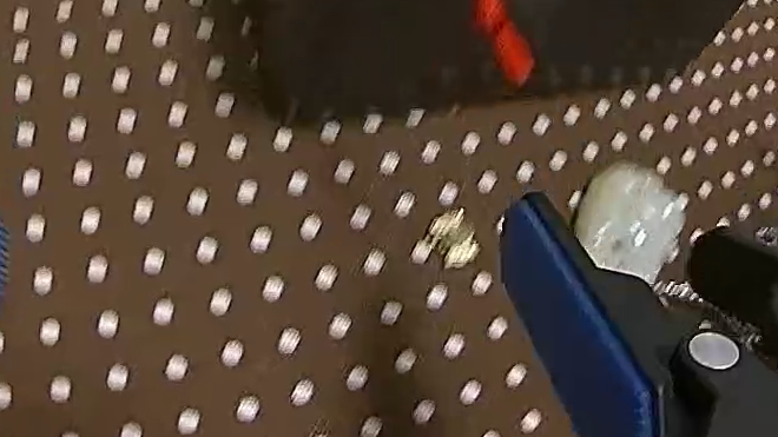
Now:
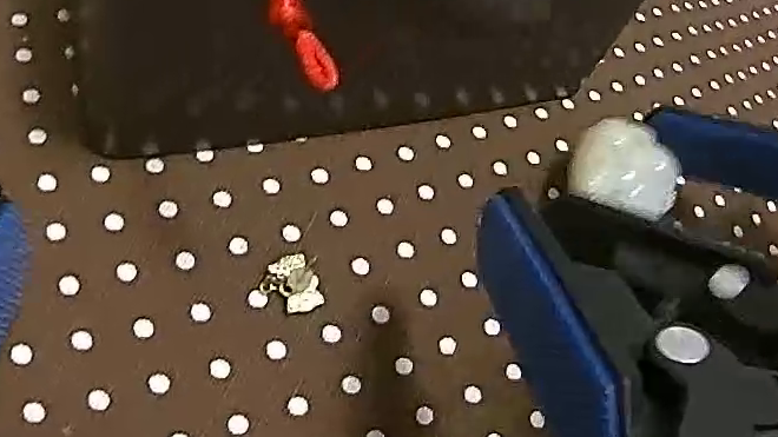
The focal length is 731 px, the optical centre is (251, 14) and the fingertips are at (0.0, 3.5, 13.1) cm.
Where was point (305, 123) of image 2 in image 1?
[463, 94]
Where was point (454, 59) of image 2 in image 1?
[585, 41]
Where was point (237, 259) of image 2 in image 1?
[401, 219]
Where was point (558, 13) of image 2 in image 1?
[679, 9]
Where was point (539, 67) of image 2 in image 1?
[652, 50]
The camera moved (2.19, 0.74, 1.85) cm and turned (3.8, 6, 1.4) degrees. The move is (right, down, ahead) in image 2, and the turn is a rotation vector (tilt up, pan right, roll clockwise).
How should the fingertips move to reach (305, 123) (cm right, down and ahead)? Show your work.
Match in image 1: (463, 94)
Lens distortion: too large to triangulate
Depth ≈ 16.1 cm
Right of the camera = (x - centre x) · depth / focal length = (305 - 251) · 16.1 / 731 = 1.2 cm
Down from the camera = (y - centre y) · depth / focal length = (123 - 14) · 16.1 / 731 = 2.4 cm
From the fingertips = (right, down, depth) - fingertips = (1.2, 2.4, 16.1) - (0.0, 3.5, 13.1) = (1.2, -1.1, 3.0) cm
Between the fingers? no
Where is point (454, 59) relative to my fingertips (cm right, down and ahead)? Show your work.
Match in image 1: (585, 41)
Lens distortion: too large to triangulate
Depth ≈ 15.9 cm
Right of the camera = (x - centre x) · depth / focal length = (454 - 251) · 15.9 / 731 = 4.4 cm
Down from the camera = (y - centre y) · depth / focal length = (59 - 14) · 15.9 / 731 = 1.0 cm
From the fingertips = (right, down, depth) - fingertips = (4.4, 1.0, 15.9) - (0.0, 3.5, 13.1) = (4.4, -2.5, 2.8) cm
Between the fingers? no
